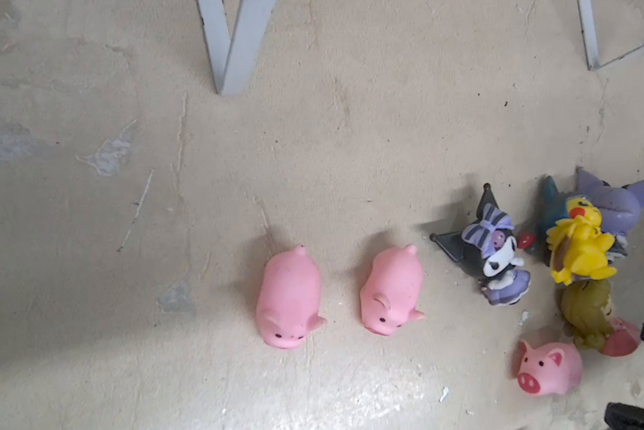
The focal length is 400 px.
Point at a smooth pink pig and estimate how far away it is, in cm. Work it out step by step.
Location: (553, 363)
Endpoints: (519, 367), (582, 370)
Span in pixels = √((582 − 519)² + (370 − 367)²) = 63 px
True span ≈ 4.0 cm
Depth = focal length × true span / span in pixels = 400 × 4.0 / 63 = 25.4 cm
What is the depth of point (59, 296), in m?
0.180
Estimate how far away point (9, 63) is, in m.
0.174
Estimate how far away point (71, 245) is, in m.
0.182
